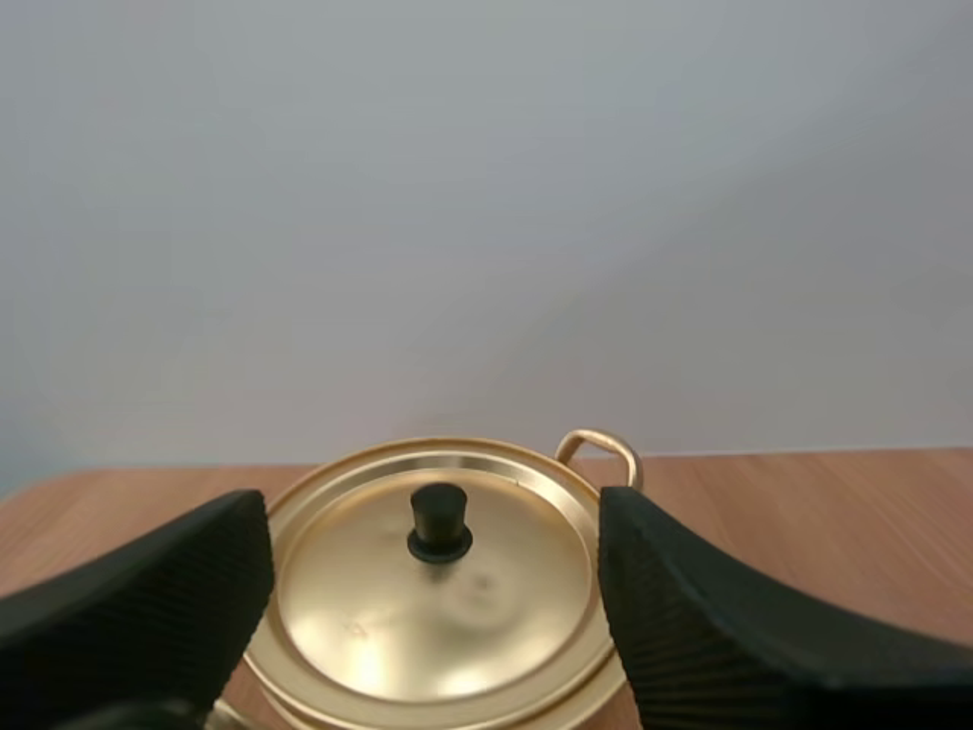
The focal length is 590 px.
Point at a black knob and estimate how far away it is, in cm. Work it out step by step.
Location: (438, 522)
Edges: (440, 482), (440, 564)
Span in pixels = 564 - 482 = 82 px
Actual span ≈ 3.2 cm
Depth = focal length · actual span / span in pixels = 590 · 3.2 / 82 = 23.0 cm
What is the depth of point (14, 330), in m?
0.405
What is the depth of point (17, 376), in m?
0.420
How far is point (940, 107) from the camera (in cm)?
35.9
